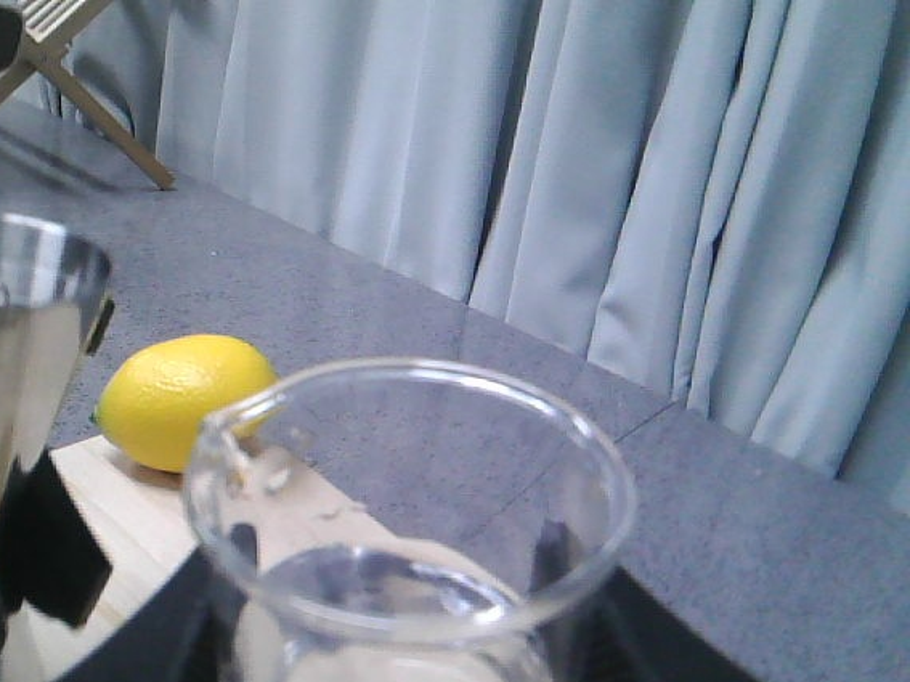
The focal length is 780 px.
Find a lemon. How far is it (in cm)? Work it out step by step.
Position in the image: (156, 401)
Endpoints: (119, 448), (235, 337)
Size in the image = sqrt((235 - 119)**2 + (448 - 337)**2) = 161 px
Physical size ~ 7.5 cm
Distance from the camera = focal length * physical size / size in the image = 780 * 7.5 / 161 = 36.3 cm
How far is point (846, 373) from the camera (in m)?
0.531
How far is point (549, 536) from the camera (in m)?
0.111
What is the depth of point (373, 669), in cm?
8.4
